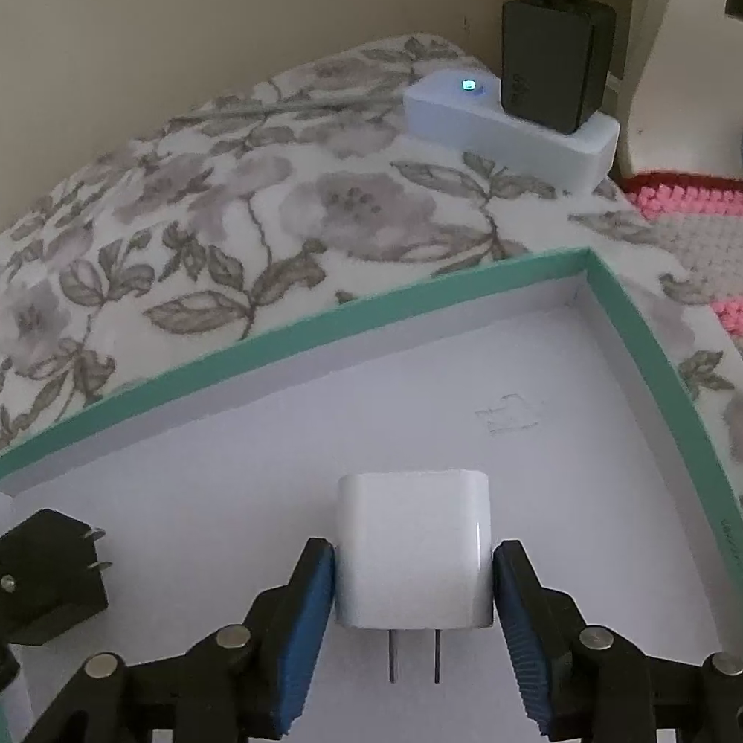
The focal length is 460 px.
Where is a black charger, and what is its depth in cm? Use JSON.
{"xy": [553, 60], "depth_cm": 14.1}
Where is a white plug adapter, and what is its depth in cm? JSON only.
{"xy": [413, 549], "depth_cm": 11.2}
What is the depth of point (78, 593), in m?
0.127
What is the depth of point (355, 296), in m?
0.185
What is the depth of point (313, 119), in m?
0.250
